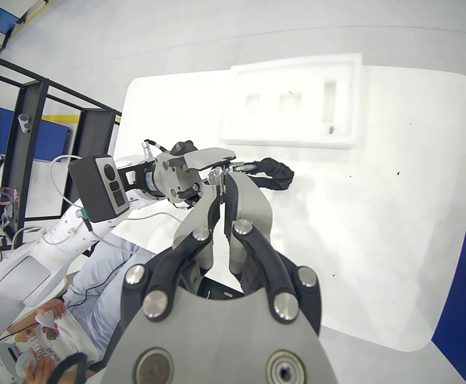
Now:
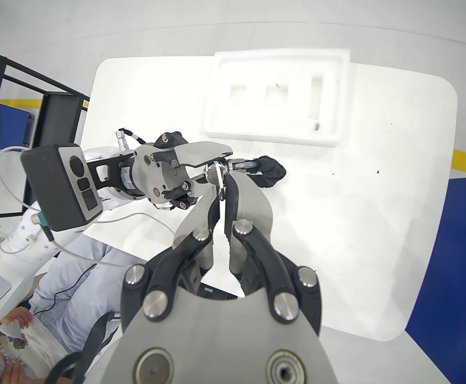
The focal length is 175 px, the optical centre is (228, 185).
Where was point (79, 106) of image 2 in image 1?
[112, 120]
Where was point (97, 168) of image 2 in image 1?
[127, 173]
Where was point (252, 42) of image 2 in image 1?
[269, 52]
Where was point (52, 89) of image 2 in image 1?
[89, 106]
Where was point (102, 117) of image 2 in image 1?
[132, 129]
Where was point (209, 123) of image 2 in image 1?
[226, 131]
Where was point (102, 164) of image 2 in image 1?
[130, 170]
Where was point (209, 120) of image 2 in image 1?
[227, 128]
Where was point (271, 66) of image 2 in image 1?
[284, 75]
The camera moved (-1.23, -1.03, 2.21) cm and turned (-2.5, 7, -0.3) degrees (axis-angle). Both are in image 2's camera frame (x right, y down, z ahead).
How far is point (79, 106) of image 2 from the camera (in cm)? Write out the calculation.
Match in image 1: (112, 120)
Lens distortion: too large to triangulate
Estimated depth ≈ 82.7 cm
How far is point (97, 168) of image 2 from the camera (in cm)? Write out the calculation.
Match in image 1: (127, 173)
Lens distortion: small
Without the rotation = (127, 173) rotated by (2.5, -7, 0.3) degrees = (96, 163)
Parallax in y = 163 - 168 = -5 px, too small to triangulate
Estimated depth ≈ 21.8 cm
